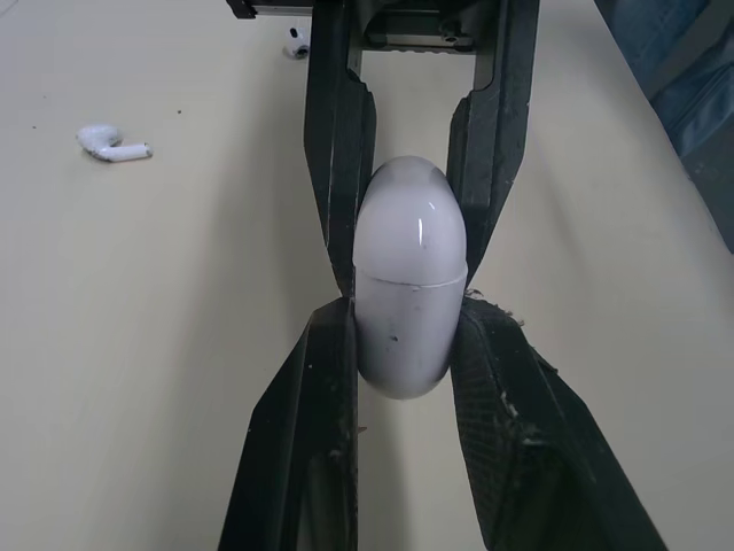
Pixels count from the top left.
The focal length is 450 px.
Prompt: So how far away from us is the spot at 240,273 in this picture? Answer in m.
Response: 0.168

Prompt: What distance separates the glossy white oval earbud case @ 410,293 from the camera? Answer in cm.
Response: 7.5

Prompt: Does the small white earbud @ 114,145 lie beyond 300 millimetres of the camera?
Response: no

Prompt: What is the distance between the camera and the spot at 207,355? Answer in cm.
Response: 14.9

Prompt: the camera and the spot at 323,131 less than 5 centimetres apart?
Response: no

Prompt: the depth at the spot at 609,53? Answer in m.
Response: 0.267

